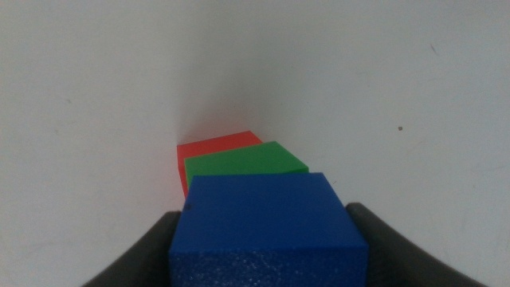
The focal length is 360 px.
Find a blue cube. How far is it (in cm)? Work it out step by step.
Location: (268, 233)
Edges: (176, 229), (357, 229)
Size in the image = 357 - 176 = 181 px
Actual size: about 5.1 cm
Distance from the camera = focal length * actual size / size in the image = 360 * 5.1 / 181 = 10.1 cm
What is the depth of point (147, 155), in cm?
22.4
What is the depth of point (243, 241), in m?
0.09
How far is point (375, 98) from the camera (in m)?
0.25
